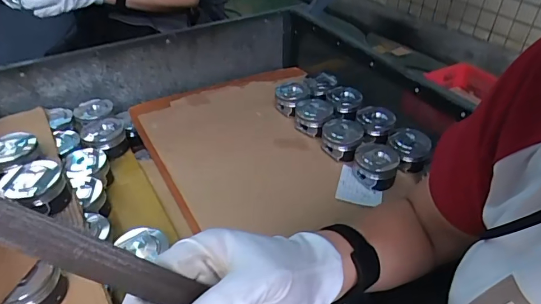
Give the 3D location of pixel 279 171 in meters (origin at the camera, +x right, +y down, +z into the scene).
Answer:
(0.018, 0.037, 0.798)

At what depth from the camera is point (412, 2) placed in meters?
2.398

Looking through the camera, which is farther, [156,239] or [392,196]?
[392,196]

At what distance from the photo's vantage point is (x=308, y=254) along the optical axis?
27.7 centimetres

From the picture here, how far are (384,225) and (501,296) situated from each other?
0.137 metres

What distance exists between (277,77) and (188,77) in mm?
240

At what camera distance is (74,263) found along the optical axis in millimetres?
190

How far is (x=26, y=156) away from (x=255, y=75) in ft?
2.050

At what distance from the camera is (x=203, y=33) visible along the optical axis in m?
1.003

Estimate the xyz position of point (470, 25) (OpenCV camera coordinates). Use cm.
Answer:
(113.2, -71.6, 229.5)

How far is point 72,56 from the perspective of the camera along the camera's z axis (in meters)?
0.892

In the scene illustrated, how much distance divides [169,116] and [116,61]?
0.561ft

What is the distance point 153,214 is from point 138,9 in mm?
563

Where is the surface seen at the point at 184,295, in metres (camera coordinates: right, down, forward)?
(-0.050, 0.083, 0.234)

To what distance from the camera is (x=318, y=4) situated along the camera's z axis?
1.134m

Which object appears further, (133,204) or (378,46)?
(378,46)

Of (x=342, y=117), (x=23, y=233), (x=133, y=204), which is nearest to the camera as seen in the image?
(x=23, y=233)

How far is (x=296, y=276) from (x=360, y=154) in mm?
547

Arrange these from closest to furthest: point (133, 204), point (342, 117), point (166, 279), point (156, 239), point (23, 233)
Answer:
point (23, 233), point (166, 279), point (156, 239), point (133, 204), point (342, 117)

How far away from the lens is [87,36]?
1198 millimetres

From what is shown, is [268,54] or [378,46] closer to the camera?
[268,54]

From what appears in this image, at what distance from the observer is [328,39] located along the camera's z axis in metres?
1.104

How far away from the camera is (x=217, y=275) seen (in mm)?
256
